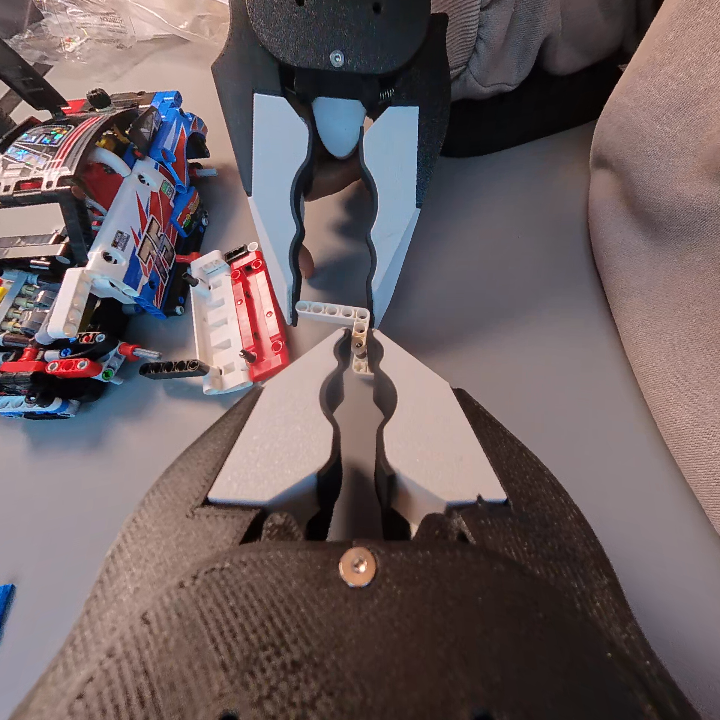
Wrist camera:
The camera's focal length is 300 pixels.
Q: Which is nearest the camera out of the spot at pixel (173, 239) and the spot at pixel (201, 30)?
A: The spot at pixel (173, 239)
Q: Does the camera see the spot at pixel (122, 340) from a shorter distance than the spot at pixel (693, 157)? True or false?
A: False
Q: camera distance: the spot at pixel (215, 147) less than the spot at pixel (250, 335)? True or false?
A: False
